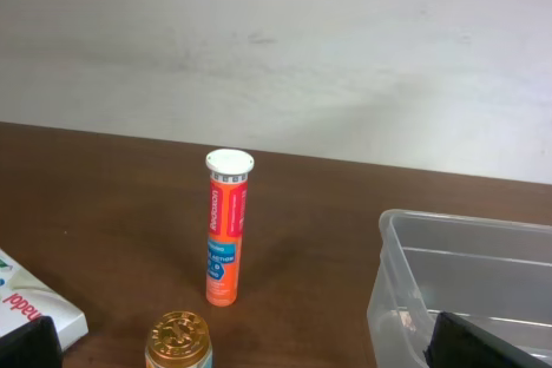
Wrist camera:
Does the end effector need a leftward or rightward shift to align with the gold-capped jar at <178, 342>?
Left.
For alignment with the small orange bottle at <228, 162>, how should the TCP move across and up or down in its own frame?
Left by 15 millimetres, then down by 25 millimetres.
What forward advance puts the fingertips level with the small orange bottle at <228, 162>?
190 millimetres.
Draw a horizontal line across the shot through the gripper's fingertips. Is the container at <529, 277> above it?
Yes.
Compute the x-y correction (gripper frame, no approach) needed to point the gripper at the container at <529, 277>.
Right by 235 millimetres, then down by 127 millimetres.
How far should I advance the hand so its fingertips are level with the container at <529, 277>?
187 millimetres.
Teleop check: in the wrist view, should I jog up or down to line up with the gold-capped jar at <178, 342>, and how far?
Down by 112 millimetres.
